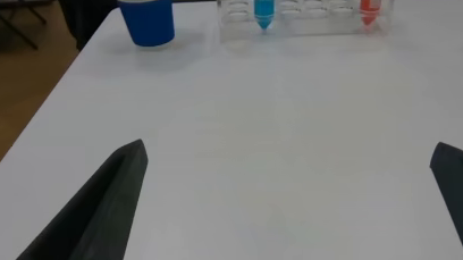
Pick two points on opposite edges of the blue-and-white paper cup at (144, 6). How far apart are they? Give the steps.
Physical size: about 6.5 cm
Endpoints: (120, 8), (171, 4)
Apparent size = sqrt((171 - 120)^2 + (8 - 4)^2) = 51 px
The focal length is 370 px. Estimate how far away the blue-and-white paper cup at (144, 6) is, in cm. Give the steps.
Distance = focal length * physical size / apparent size = 370 * 6.5 / 51 = 47.2 cm
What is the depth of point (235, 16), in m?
0.516
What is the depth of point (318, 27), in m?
0.517
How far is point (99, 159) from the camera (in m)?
0.346
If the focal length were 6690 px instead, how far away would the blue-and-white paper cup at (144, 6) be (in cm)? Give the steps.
Distance = focal length * physical size / apparent size = 6690 * 6.5 / 51 = 852.6 cm
